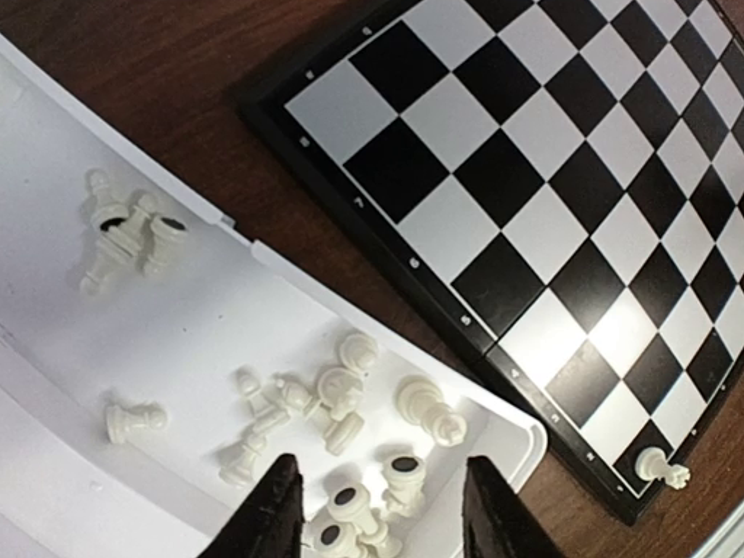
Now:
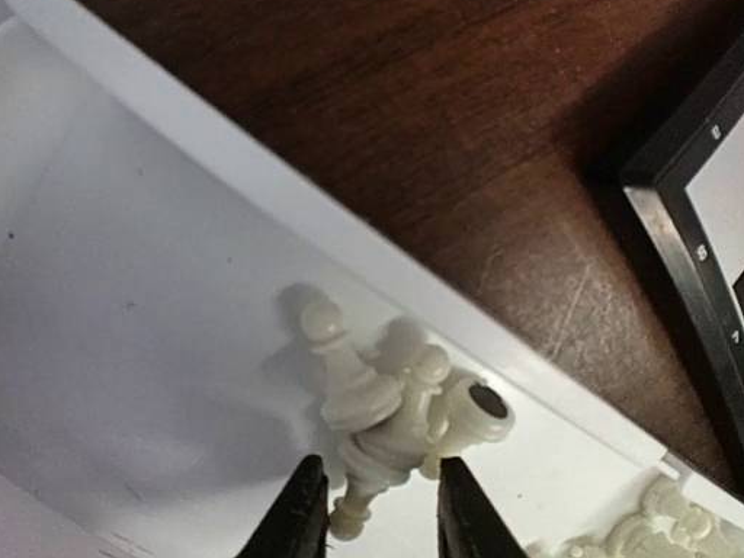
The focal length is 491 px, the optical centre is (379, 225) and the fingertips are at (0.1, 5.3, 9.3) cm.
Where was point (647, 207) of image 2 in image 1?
[257, 118]
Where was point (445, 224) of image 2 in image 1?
[165, 143]
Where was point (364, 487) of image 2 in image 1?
[103, 258]
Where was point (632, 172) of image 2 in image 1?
[244, 101]
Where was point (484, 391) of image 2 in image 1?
[173, 220]
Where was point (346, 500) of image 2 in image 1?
[99, 274]
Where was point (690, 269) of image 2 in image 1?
[296, 152]
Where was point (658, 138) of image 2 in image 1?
[264, 83]
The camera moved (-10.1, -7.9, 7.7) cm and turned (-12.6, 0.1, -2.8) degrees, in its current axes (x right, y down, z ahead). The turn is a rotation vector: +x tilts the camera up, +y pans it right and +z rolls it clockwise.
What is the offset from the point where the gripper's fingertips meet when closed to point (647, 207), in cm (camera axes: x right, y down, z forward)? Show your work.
In image 1: (257, 118)
Lens distortion: too large to triangulate
Depth by eye: about 9.2 cm
Right of the camera: about 5.6 cm
Down from the camera: about -0.4 cm
From the fingertips = (right, down, depth) - fingertips = (5.6, -0.4, 9.2) - (0.1, 5.3, 9.3) = (5.5, -5.7, -0.1) cm
Between the fingers? no
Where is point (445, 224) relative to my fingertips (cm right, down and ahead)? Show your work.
In image 1: (165, 143)
Lens distortion: too large to triangulate
Depth by eye: about 10.1 cm
Right of the camera = (x - centre x) * depth / focal length = (445 - 379) * 10.1 / 491 = 1.4 cm
Down from the camera = (y - centre y) * depth / focal length = (224 - 225) * 10.1 / 491 = 0.0 cm
From the fingertips = (right, down, depth) - fingertips = (1.4, 0.0, 10.1) - (0.1, 5.3, 9.3) = (1.3, -5.3, 0.8) cm
Between the fingers? no
